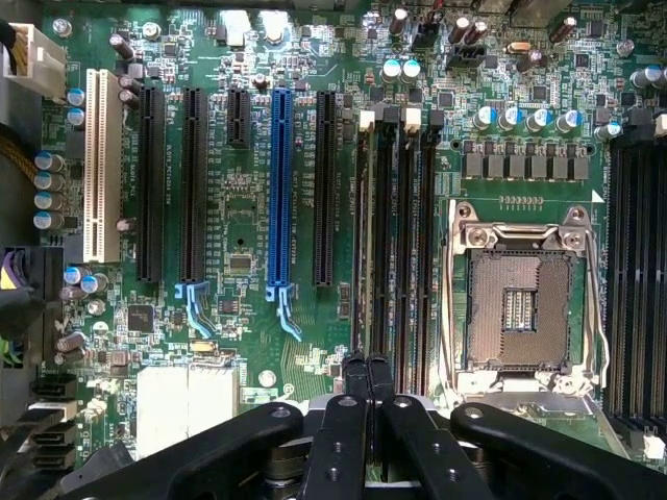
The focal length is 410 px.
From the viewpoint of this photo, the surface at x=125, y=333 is 19.6 centimetres away.
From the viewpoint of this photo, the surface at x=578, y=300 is 19.9 centimetres away.
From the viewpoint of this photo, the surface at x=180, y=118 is 19.5 centimetres away.
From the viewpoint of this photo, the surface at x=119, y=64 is 19.2 centimetres away.
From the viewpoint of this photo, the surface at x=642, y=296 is 19.8 centimetres away.
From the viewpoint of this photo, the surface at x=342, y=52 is 19.6 centimetres away.
